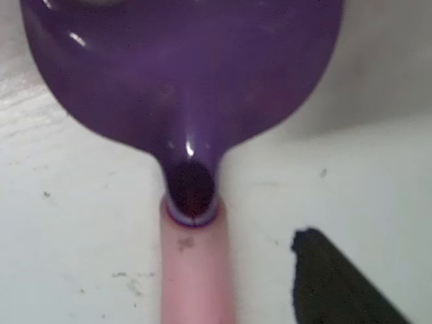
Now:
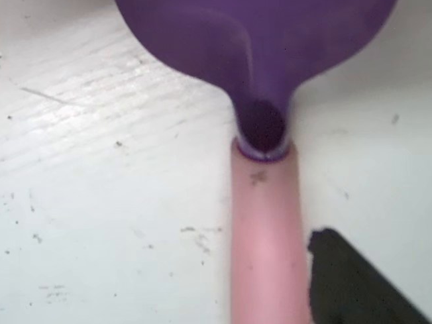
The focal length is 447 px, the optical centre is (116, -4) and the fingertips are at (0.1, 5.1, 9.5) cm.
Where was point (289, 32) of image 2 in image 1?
[220, 97]
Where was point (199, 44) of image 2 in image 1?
[126, 109]
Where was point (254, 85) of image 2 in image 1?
[183, 149]
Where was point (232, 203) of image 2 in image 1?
[162, 261]
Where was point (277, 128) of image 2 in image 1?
[206, 192]
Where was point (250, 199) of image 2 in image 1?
[178, 263]
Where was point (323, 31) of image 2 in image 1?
[254, 96]
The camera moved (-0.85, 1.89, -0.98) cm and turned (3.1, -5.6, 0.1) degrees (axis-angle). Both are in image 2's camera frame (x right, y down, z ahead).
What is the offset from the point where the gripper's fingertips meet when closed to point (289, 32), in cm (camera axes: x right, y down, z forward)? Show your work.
Same point in image 1: (220, 97)
Lens distortion: small
With the camera's turn undone = (220, 97) rotated by (-3.1, 5.6, -0.1) degrees = (269, 126)
Shift in y = 126 − 32 = 94 px
Pixels from centre = 126 − (-4) = 130 px
Depth = (focal length × move down − pixels from centre × move ahead) ÷ shift = (447 × 1.89 − 130 × (-0.98)) ÷ 94 = (844.83 − (-127.4)) ÷ 94 = 972.23 ÷ 94 = 10.3 cm
Right of the camera = (x − centre x) × depth ÷ focal length = (289 − 116) × 10.3 ÷ 447 = 4.0 cm
Down from the camera = (y − centre y) × depth ÷ focal length = (32 − (-4)) × 10.3 ÷ 447 = 0.8 cm
From the fingertips = (right, down, depth) − fingertips = (4.0, 0.8, 10.3) − (0.1, 5.1, 9.5) = (3.9, -4.3, 0.8) cm
Would the fingertips close on that exact spot? no
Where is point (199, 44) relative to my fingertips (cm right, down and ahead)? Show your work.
Same point in image 1: (126, 109)
Lens distortion: small
With the camera's turn undone = (126, 109) rotated by (-3.1, 5.6, -0.1) degrees = (171, 136)
Shift in y = 136 − 44 = 92 px
Pixels from centre = 136 − (-4) = 140 px
Depth = (focal length × move down − pixels from centre × move ahead) ÷ shift = (447 × 1.89 − 140 × (-0.98)) ÷ 92 = (844.83 − (-137.2)) ÷ 92 = 982.03 ÷ 92 = 10.7 cm
Right of the camera = (x − centre x) × depth ÷ focal length = (199 − 116) × 10.7 ÷ 447 = 2.0 cm
Down from the camera = (y − centre y) × depth ÷ focal length = (44 − (-4)) × 10.7 ÷ 447 = 1.1 cm
From the fingertips = (right, down, depth) − fingertips = (2.0, 1.1, 10.7) − (0.1, 5.1, 9.5) = (1.9, -4.0, 1.2) cm
Would the fingertips close on that exact spot? no
